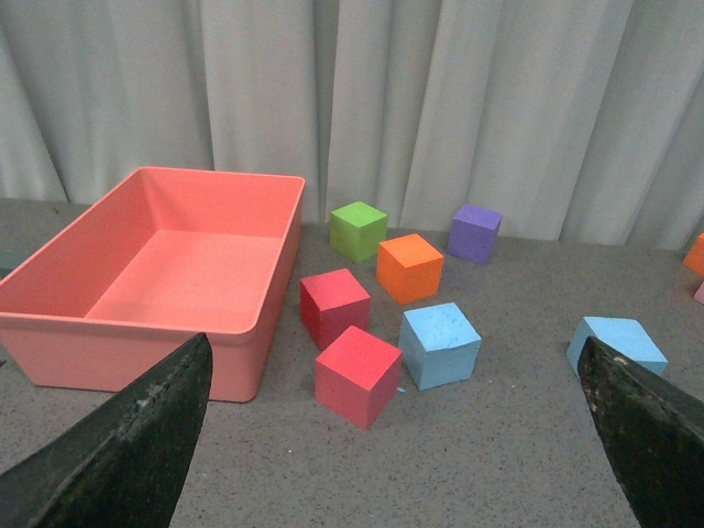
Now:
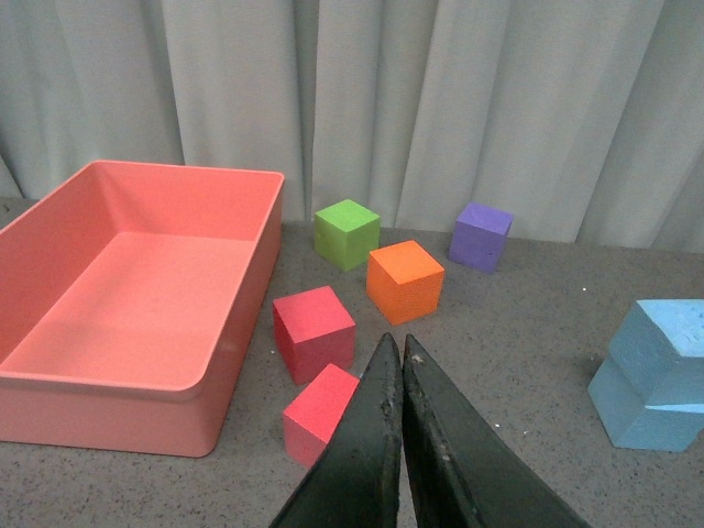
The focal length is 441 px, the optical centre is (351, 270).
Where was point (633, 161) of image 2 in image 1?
[605, 167]
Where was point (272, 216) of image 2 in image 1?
[295, 214]
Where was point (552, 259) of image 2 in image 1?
[538, 253]
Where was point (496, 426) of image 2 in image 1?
[489, 381]
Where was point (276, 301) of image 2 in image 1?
[303, 280]
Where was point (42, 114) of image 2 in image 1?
[91, 129]
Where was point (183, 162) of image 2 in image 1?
[215, 170]
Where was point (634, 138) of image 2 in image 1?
[605, 147]
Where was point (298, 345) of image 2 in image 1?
[324, 313]
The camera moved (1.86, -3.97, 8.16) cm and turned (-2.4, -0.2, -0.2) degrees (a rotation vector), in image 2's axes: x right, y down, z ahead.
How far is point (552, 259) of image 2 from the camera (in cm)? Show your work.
Same point in image 1: (538, 253)
Lens distortion: small
With the camera's turn undone = (538, 253) rotated by (2.4, 0.2, 0.2) degrees = (540, 235)
Shift in y = 235 − 259 = -24 px
Pixels from centre = 235 − 270 = -35 px
Depth = (focal length × move down − pixels from centre × move ahead) / shift = (441 × (-3.97) − (-35) × 8.16) / (-24) = (-1750.77 − (-285.6)) / (-24) = -1465.17 / (-24) = 61.0 cm
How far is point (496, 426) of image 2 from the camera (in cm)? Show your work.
Same point in image 1: (489, 381)
Lens distortion: small
With the camera's turn undone = (489, 381) rotated by (2.4, 0.2, 0.2) degrees = (489, 362)
Shift in y = 362 − 426 = -64 px
Pixels from centre = 362 − 270 = 92 px
Depth = (focal length × move down − pixels from centre × move ahead) / shift = (441 × (-3.97) − 92 × 8.16) / (-64) = (-1750.77 − 750.72) / (-64) = -2501.49 / (-64) = 39.1 cm
